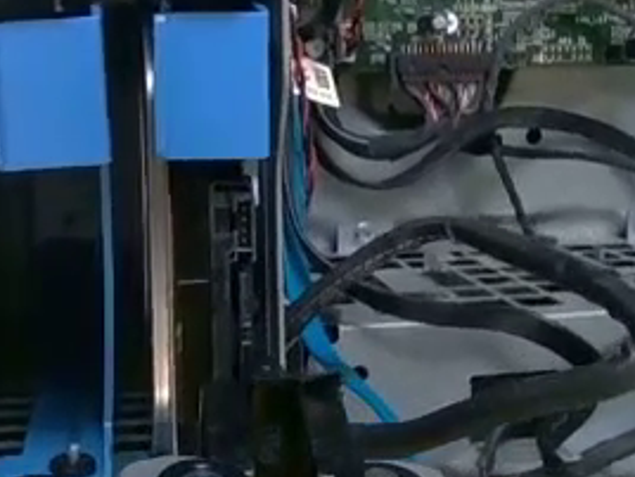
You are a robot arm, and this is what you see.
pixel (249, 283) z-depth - 0.177 m
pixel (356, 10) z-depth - 0.304 m
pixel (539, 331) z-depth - 0.242 m
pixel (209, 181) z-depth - 0.172 m
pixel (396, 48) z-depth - 0.310 m
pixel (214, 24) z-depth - 0.162 m
